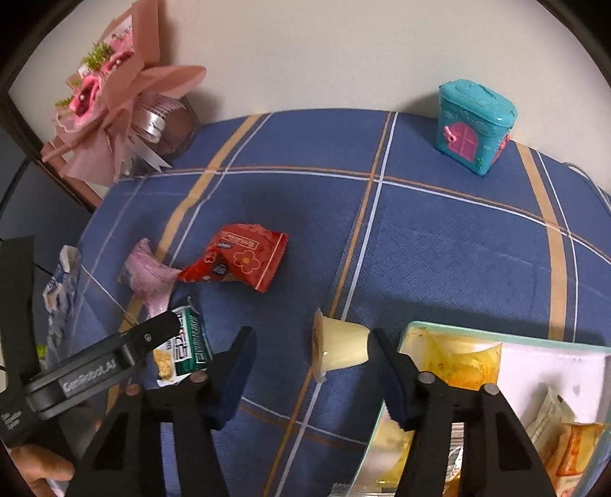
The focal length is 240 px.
What distance separates the surface at (328, 132) from the camera (inches)?

10.5 inches

Could you estimate how far the surface at (341, 443) is from the camera (inches)?

5.3 inches

Along the viewing direction, how far away is the surface at (356, 250) (inches)?

7.5 inches

